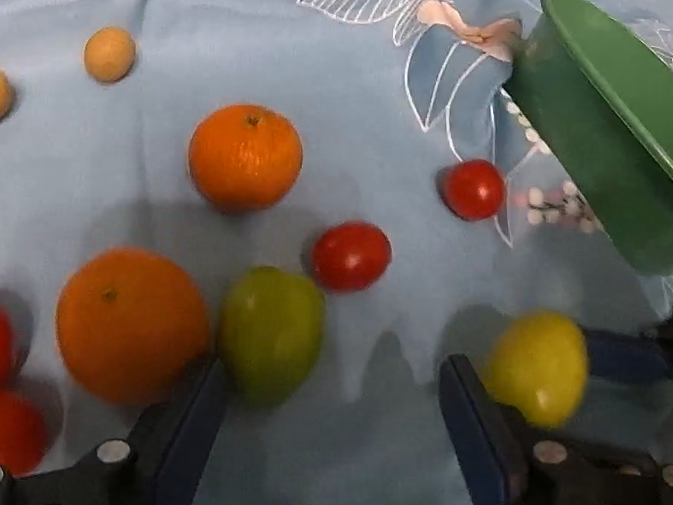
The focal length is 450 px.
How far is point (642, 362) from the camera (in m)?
0.13
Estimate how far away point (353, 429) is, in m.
0.14
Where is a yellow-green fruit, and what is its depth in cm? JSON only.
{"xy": [537, 368], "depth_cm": 12.2}
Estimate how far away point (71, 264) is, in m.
0.14
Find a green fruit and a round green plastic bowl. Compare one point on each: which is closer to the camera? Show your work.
Green fruit: pixel (271, 318), depth ≈ 12.3 cm
Round green plastic bowl: pixel (648, 158), depth ≈ 16.7 cm
Depths: 12.3 < 16.7
Answer: green fruit
